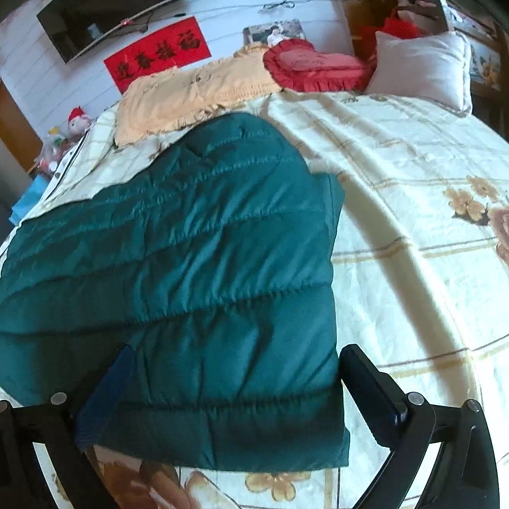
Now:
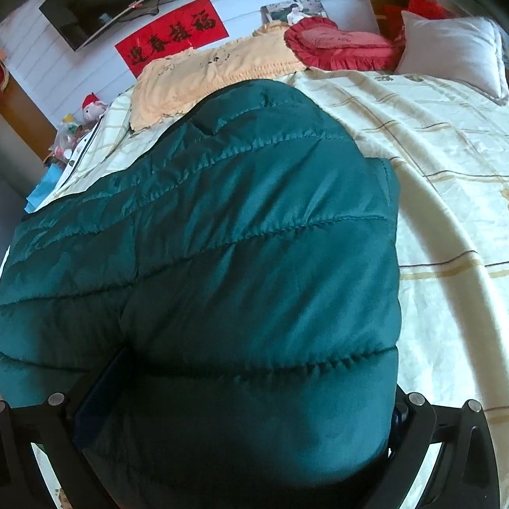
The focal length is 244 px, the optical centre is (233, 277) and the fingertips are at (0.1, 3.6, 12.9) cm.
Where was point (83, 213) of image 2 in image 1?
[95, 215]
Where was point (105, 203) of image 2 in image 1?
[114, 207]
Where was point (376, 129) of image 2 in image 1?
[335, 148]
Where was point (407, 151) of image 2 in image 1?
[360, 165]
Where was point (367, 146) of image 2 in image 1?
[323, 163]
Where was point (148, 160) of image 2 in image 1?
[148, 176]
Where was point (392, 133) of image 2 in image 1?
[348, 151]
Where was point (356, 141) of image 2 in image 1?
[310, 161]
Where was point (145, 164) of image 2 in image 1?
[147, 179]
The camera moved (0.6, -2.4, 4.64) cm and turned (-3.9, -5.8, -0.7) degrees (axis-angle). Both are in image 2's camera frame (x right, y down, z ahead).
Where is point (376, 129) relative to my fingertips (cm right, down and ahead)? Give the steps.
Same point in image 1: (335, 148)
Lens distortion: too large to triangulate
Depth ≈ 19.3 cm
Right of the camera ≈ 15.5 cm
Down from the camera ≈ -16.1 cm
From the fingertips = (right, down, depth) - fingertips = (15.5, -16.1, 19.3) - (0.1, 3.6, 12.9) = (15.4, -19.7, 6.4) cm
Between the fingers? no
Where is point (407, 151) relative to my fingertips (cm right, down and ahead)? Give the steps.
Same point in image 1: (360, 165)
Lens distortion: too large to triangulate
Depth ≈ 16.3 cm
Right of the camera ≈ 16.6 cm
Down from the camera ≈ -12.0 cm
From the fingertips = (right, down, depth) - fingertips = (16.6, -12.0, 16.3) - (0.1, 3.6, 12.9) = (16.5, -15.6, 3.4) cm
Between the fingers? no
